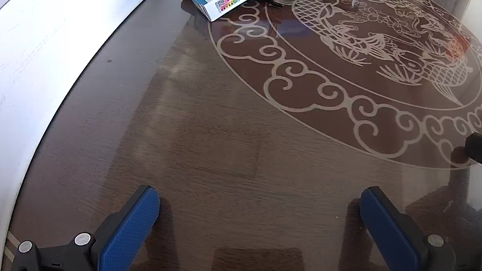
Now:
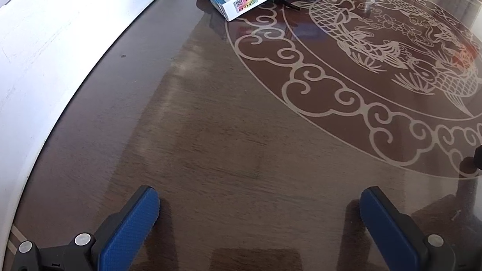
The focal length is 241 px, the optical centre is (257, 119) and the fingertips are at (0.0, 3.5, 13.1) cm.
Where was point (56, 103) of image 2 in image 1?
[46, 110]
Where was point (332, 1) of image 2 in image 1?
out of view
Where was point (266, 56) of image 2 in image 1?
[249, 54]
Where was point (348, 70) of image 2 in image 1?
[332, 64]
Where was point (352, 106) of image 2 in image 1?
[336, 100]
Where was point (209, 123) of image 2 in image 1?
[192, 123]
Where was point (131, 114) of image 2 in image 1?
[117, 119]
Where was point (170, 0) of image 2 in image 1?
[155, 3]
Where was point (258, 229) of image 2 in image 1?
[241, 227]
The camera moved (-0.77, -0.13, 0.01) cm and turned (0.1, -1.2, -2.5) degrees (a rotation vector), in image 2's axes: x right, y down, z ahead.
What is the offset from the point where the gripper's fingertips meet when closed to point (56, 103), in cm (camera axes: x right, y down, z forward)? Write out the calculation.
Match in image 1: (46, 110)
Lens distortion: too large to triangulate
Depth ≈ 13.7 cm
Right of the camera ≈ -15.4 cm
Down from the camera ≈ -1.3 cm
From the fingertips = (right, down, depth) - fingertips = (-15.4, -1.3, 13.7) - (0.0, 3.5, 13.1) = (-15.4, -4.8, 0.6) cm
Would closing now pinch that exact spot? no
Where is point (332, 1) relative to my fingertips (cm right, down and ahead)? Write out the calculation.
Match in image 1: out of view, so can't triangulate
Depth ≈ 23.6 cm
Right of the camera ≈ 8.4 cm
Down from the camera ≈ -13.1 cm
From the fingertips = (right, down, depth) - fingertips = (8.4, -13.1, 23.6) - (0.0, 3.5, 13.1) = (8.4, -16.6, 10.5) cm
Would closing now pinch that exact spot? no
